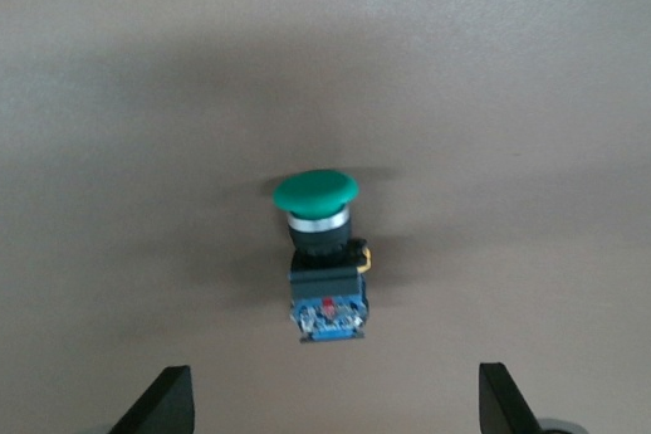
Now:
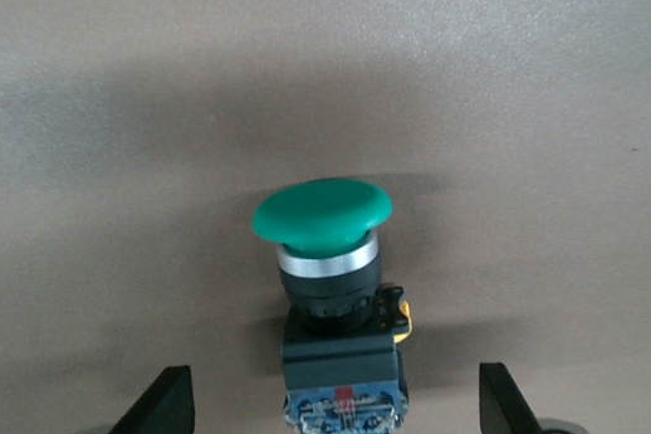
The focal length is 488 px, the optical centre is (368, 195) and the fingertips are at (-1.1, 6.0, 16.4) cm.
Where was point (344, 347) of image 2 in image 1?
[327, 274]
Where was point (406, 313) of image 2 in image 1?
[367, 255]
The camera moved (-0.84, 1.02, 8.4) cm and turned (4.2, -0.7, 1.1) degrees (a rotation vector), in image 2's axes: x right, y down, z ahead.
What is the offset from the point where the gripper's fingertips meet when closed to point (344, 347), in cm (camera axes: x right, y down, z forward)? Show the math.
Same point in image 1: (327, 274)
Lens distortion: small
With the camera's turn undone = (327, 274) rotated by (-4.2, 0.7, -1.1) degrees = (334, 312)
Parallax in y = 312 − 347 = -35 px
Pixels from centre = 312 − 195 = 117 px
Depth = (focal length × move down − pixels from centre × move ahead) / parallax = (488 × 1.02 − 117 × 8.4) / (-35) = (497.76 − 982.8) / (-35) = -485.04 / (-35) = 13.9 cm
Right of the camera = (x − centre x) × depth / focal length = (344 − 368) × 13.9 / 488 = -0.7 cm
Down from the camera = (y − centre y) × depth / focal length = (347 − 195) × 13.9 / 488 = 4.3 cm
From the fingertips = (right, down, depth) − fingertips = (-0.7, 4.3, 13.9) − (-1.1, 6.0, 16.4) = (0.4, -1.7, -2.5) cm
Between the fingers? no
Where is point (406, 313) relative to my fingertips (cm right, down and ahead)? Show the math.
Same point in image 1: (367, 255)
Lens distortion: small
With the camera's turn undone = (367, 255) rotated by (-4.2, 0.7, -1.1) degrees = (375, 292)
Parallax in x = 375 − 406 = -31 px
Pixels from centre = 375 − 368 = 7 px
Depth = (focal length × move right − pixels from centre × move ahead) / parallax = (488 × (-0.84) − 7 × 8.4) / (-31) = (-409.92 − 58.8) / (-31) = -468.72 / (-31) = 15.1 cm
Right of the camera = (x − centre x) × depth / focal length = (406 − 368) × 15.1 / 488 = 1.2 cm
Down from the camera = (y − centre y) × depth / focal length = (313 − 195) × 15.1 / 488 = 3.7 cm
From the fingertips = (right, down, depth) − fingertips = (1.2, 3.7, 15.1) − (-1.1, 6.0, 16.4) = (2.3, -2.3, -1.3) cm
Between the fingers? no
